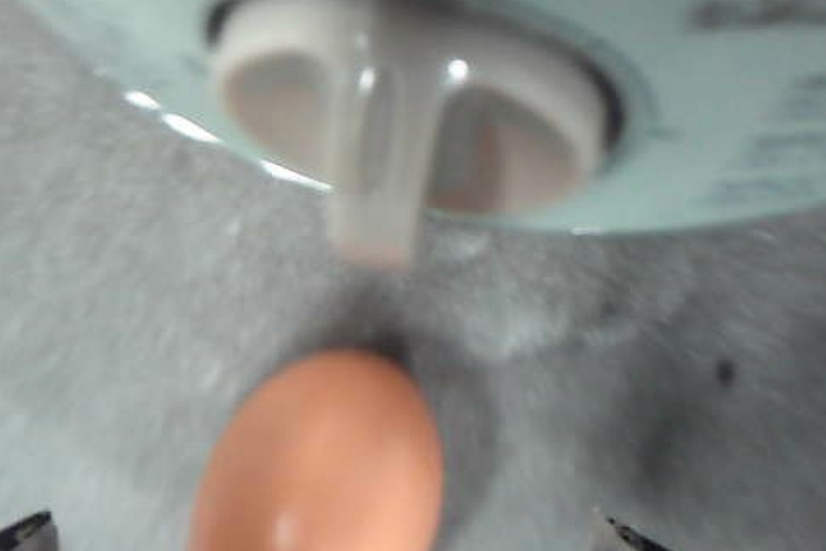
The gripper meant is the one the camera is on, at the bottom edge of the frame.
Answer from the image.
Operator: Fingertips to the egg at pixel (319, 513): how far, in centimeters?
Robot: 0.9 centimeters
